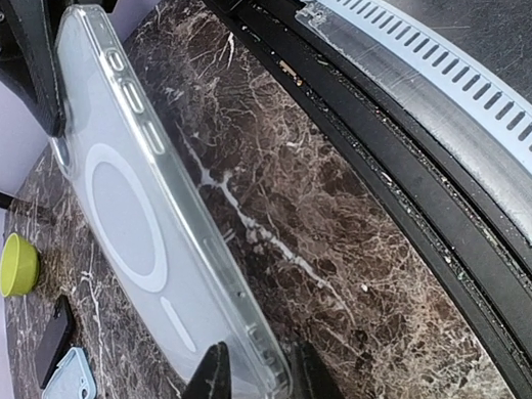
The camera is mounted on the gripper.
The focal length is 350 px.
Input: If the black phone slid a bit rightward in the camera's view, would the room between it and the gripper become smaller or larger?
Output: Smaller
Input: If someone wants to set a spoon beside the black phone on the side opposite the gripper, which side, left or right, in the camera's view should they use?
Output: Left
